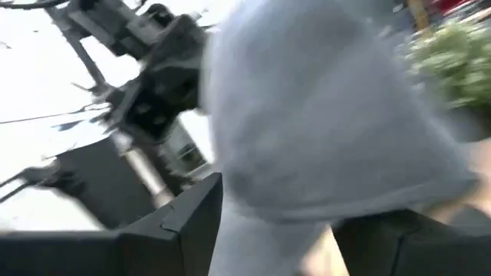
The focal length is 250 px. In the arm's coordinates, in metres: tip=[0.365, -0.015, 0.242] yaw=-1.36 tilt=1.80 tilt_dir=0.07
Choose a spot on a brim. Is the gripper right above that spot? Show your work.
Brim: at (263, 246)
Going straight down, the gripper lands at: (270, 181)
Error right in the picture: about -0.019 m
Error up in the picture: about 0.006 m (measured in the arm's xy plane; from this camera angle, the point appears below the landing spot)
Picture right, in the arm's axes = (cos(yaw), sin(yaw)) = (cos(-1.36), sin(-1.36)) = (0.209, -0.978)
Picture up, in the arm's axes = (-sin(yaw), cos(yaw)) = (0.978, 0.209)
Move = error right * picture right + error up * picture up = -0.019 * (0.209, -0.978) + 0.006 * (0.978, 0.209) = (0.002, 0.020) m
Target = tip + move = (0.365, -0.015) + (0.002, 0.020) = (0.367, 0.005) m
Distance to move = sqrt(0.002^2 + 0.020^2) = 0.02010 m
Lined up (within 0.02 m)? 0.02010 >= 0.02, so no
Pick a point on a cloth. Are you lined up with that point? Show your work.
Cloth: at (336, 152)
Going straight down, the gripper lands at: (270, 181)
Error right in the picture: about 0.025 m
Error up in the picture: about -0.028 m (measured in the arm's xy plane; from this camera angle, the point appears above the landing spot)
Picture right, in the arm's axes = (cos(yaw), sin(yaw)) = (cos(-1.36), sin(-1.36)) = (0.209, -0.978)
Picture up, in the arm's axes = (-sin(yaw), cos(yaw)) = (0.978, 0.209)
Move = error right * picture right + error up * picture up = 0.025 * (0.209, -0.978) + (-0.028) * (0.978, 0.209) = (-0.022, -0.030) m
Target = tip + move = (0.365, -0.015) + (-0.022, -0.030) = (0.343, -0.045) m
Distance to move = sqrt((-0.022)^2 + (-0.030)^2) = 0.037 m
Lined up (within 0.02 m)? 0.037 >= 0.02, so no
